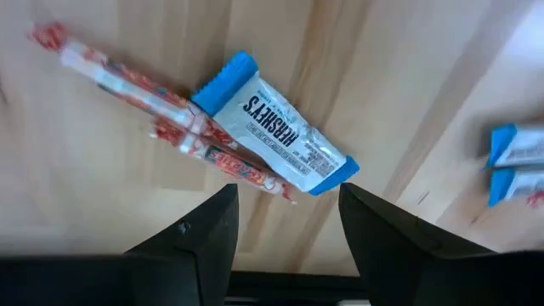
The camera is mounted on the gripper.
How far away along the pointing direction is the candy bar located at <272, 135> from the gripper fingertips? Don't use digits. Answer: Three centimetres.
In camera terms, does the TCP go up or down to point at the candy bar located at <272, 135>? Answer: Up.
